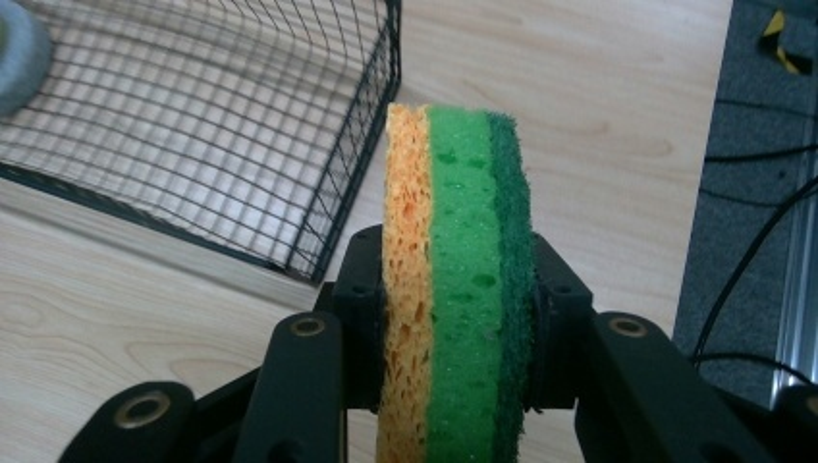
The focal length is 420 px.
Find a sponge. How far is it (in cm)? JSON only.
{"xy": [458, 267], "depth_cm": 7.5}
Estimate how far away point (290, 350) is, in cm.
6.6
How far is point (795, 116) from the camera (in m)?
0.924
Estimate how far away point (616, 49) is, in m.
0.282
